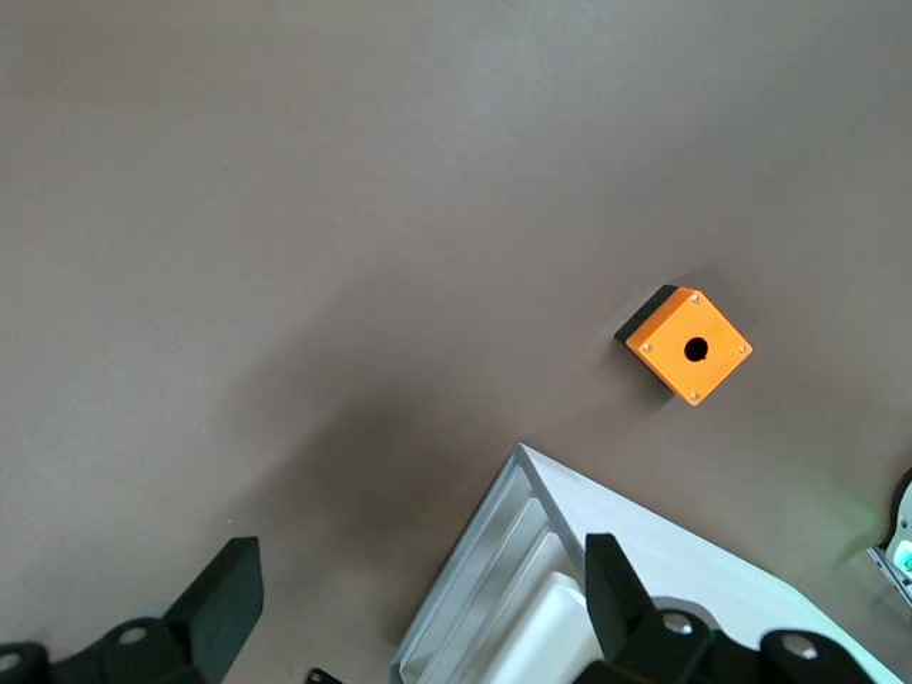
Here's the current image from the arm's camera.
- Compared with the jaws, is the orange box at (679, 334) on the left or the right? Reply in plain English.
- To center on the orange box at (679, 334), the arm must translate right.
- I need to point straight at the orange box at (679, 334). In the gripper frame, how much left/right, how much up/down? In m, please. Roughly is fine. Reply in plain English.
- To line the gripper up with the orange box at (679, 334) in its own frame, it should move 0.20 m right and 0.03 m up.
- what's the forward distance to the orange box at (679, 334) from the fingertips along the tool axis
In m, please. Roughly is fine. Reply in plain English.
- The axial distance from the jaws to the orange box at (679, 334) is 0.31 m.
